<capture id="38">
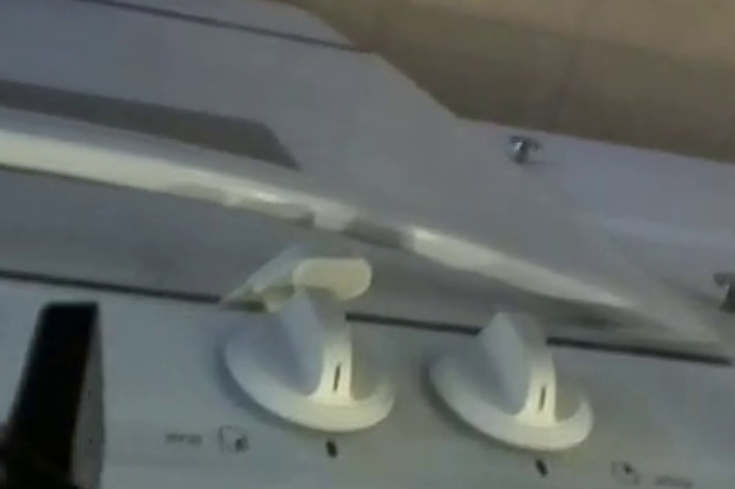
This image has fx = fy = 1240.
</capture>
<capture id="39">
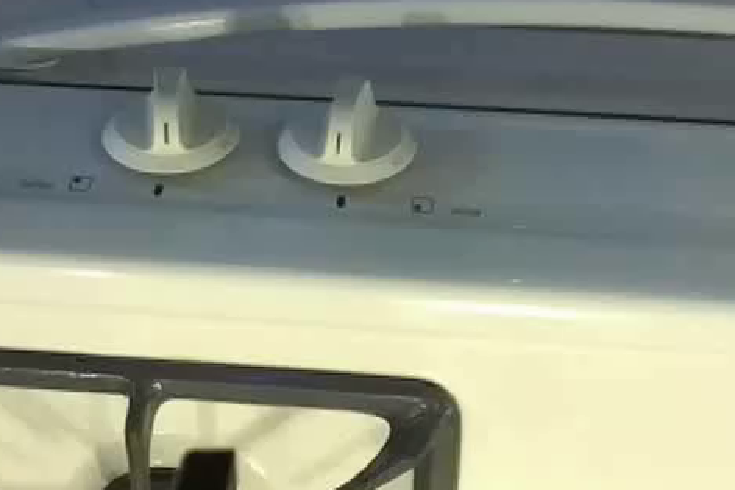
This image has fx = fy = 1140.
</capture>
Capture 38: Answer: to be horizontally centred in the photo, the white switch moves left.
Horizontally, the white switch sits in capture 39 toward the left.
